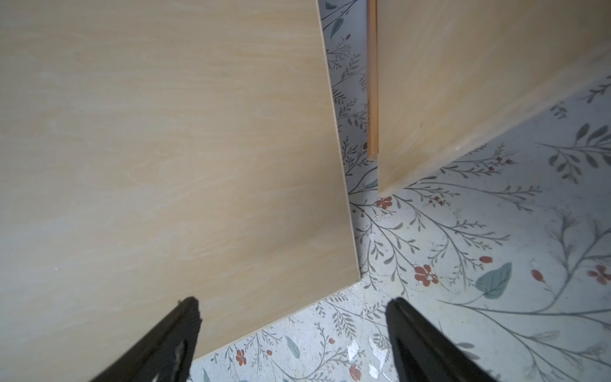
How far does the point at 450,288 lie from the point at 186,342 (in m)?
0.215

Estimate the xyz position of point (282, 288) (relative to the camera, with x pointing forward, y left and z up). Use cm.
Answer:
(18.4, 1.2, -8.1)

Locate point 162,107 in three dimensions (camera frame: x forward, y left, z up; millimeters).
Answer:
(145, 91, 50)

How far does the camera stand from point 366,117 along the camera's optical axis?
0.268 meters

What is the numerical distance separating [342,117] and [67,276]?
29.1 centimetres

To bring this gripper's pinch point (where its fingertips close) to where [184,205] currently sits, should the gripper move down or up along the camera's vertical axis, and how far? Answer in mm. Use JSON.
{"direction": "up", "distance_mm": 39}

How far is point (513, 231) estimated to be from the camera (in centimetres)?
18.1

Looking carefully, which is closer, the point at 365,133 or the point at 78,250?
the point at 78,250

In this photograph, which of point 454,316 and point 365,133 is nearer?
point 454,316

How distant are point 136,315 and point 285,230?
115mm

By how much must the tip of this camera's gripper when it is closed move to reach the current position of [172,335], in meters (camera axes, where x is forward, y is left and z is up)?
(-0.025, 0.041, 0.005)

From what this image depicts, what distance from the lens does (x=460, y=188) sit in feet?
0.674

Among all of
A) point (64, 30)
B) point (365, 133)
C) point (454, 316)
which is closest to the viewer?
point (64, 30)

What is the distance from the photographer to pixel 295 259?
18.6 cm

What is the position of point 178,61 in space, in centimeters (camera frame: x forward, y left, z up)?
(14.7, 8.1, 8.1)

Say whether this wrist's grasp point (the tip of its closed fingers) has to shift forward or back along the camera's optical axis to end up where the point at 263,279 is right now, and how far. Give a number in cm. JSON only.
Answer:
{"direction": "forward", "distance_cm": 8.1}

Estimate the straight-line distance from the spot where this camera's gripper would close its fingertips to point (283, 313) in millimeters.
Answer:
108

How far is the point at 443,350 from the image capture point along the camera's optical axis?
0.067 metres

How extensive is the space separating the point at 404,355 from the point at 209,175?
0.147 meters

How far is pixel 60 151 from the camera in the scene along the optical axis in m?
0.127

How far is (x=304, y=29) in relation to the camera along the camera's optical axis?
17.5 cm

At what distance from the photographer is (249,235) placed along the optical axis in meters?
0.169

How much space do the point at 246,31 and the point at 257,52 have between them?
1.5 centimetres

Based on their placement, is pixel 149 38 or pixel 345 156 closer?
pixel 149 38

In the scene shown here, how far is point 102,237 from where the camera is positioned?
138 mm

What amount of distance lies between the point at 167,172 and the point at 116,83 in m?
0.059

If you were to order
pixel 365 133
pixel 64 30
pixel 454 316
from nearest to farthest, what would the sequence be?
pixel 64 30, pixel 454 316, pixel 365 133
